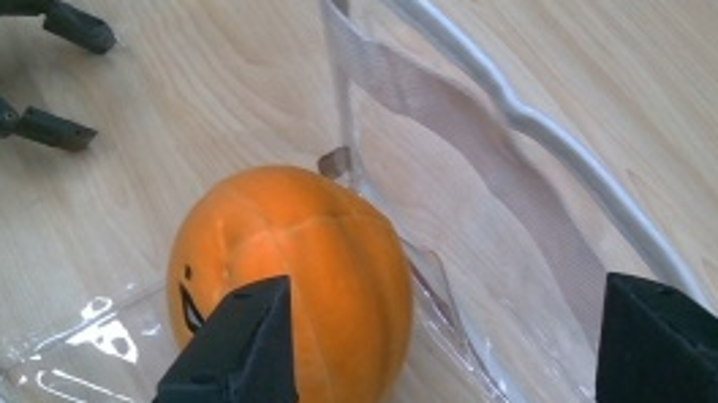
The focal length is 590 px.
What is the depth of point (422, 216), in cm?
37.9
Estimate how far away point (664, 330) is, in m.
0.081
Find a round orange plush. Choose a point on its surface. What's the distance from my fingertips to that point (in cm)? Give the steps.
Where the fingertips would meet: pixel (445, 309), depth ≈ 11.2 cm
Round orange plush: pixel (278, 224), depth ≈ 22.5 cm
Ahead = object depth - fingertip depth = 22.5 - 11.2 = 11.3 cm
Right of the fingertips ≈ -5.4 cm
Down from the fingertips ≈ -2.5 cm
Straight-line distance = √(ahead² + right² + down²) = √(11.3² + (-5.4)² + (-2.5)²) = 12.8 cm
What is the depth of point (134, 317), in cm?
34.9
